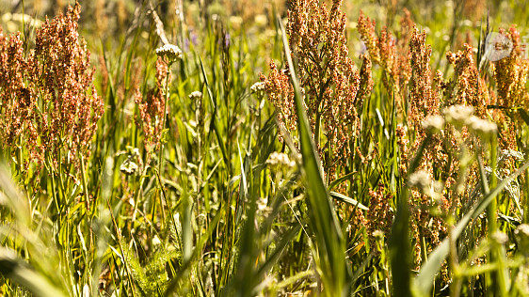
<question>What's the span of the white wildflower cluster at [470, 120] along its longest direction in cm? A rough figure will do.</question>
<answer>6 cm</answer>
